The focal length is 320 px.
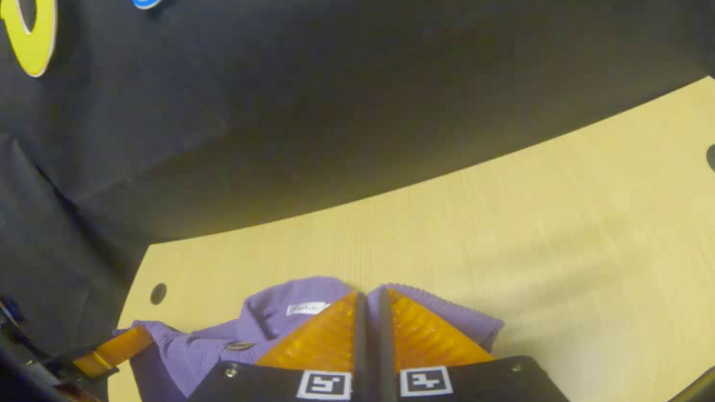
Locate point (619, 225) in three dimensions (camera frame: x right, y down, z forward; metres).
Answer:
(0.240, 0.040, 0.210)

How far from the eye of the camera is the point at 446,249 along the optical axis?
0.30m

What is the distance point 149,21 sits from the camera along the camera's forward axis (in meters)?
0.21

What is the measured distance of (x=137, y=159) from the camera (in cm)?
37.5

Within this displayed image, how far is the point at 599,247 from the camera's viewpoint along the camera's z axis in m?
0.21

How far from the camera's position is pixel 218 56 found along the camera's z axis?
0.24m

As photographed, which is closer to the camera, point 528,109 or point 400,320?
point 400,320

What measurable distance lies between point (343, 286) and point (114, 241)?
0.84 m

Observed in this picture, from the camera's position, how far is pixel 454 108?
276mm

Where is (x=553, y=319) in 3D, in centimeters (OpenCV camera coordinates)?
(15.5, 11.9, 19.9)

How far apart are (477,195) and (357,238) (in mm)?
146

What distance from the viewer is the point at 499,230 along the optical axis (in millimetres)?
281

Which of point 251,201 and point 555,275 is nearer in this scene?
point 555,275

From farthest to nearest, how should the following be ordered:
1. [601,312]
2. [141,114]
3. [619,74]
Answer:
[141,114] → [619,74] → [601,312]

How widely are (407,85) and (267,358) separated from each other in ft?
0.85

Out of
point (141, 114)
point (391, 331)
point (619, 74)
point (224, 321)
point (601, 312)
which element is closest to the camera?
point (391, 331)

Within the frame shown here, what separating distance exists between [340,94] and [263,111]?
0.273ft

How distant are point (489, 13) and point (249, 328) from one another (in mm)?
415

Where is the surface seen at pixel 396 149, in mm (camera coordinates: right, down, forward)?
(42, -62, 324)

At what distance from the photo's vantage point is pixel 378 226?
0.36 meters

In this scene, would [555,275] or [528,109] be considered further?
[528,109]

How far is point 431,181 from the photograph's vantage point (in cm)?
36.2

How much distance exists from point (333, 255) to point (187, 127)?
0.796ft
